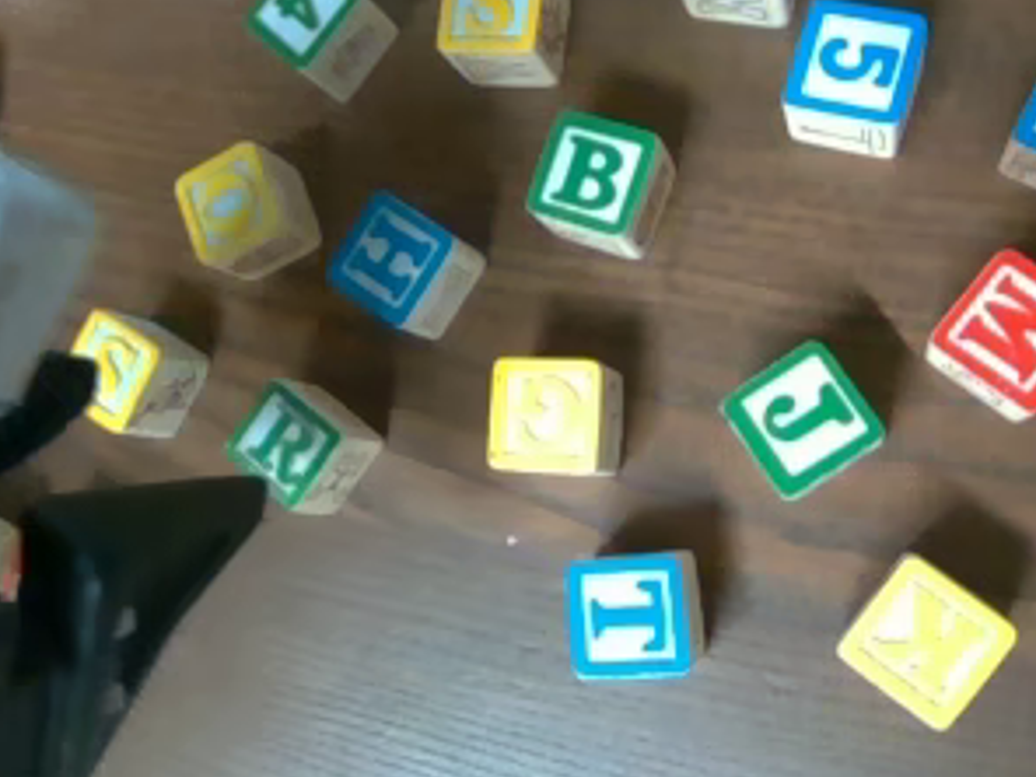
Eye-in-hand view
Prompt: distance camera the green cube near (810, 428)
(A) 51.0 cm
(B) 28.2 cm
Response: B

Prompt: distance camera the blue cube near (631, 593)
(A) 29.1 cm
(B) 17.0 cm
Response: A

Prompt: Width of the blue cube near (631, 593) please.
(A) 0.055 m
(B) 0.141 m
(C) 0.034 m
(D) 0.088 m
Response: C

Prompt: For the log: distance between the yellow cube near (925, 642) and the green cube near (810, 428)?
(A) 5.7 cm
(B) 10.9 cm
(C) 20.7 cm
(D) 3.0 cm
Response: A

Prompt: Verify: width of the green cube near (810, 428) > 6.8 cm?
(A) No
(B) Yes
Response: A

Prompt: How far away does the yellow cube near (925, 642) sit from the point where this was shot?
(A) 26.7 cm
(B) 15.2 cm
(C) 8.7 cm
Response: A

